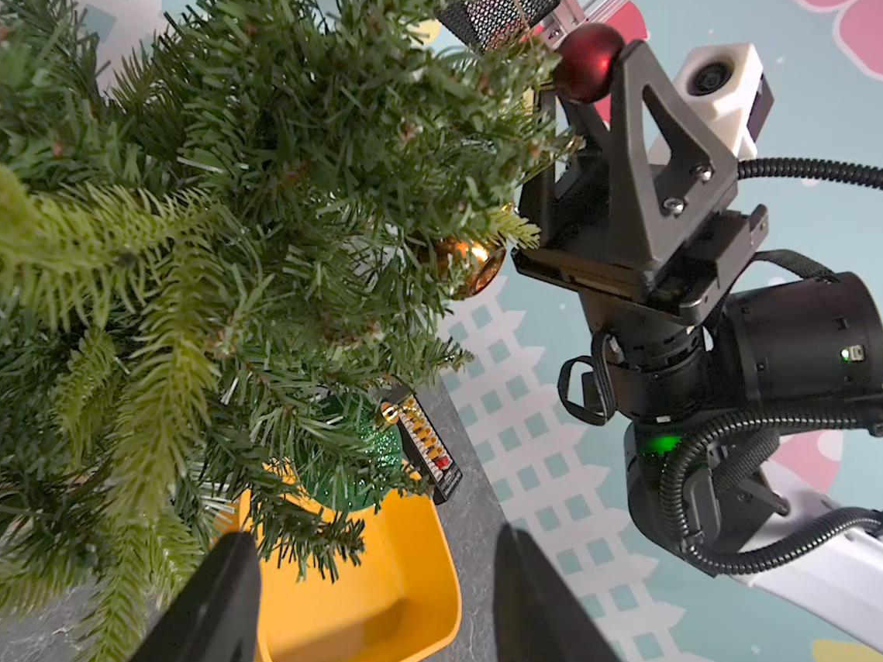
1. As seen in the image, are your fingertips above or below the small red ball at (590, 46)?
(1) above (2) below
2
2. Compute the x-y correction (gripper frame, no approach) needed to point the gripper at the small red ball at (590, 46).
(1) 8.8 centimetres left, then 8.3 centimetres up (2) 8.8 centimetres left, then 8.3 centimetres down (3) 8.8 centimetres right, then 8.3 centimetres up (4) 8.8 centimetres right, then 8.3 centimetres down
3
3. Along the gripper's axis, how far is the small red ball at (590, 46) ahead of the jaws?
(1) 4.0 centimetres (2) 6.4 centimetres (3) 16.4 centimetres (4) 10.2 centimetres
3
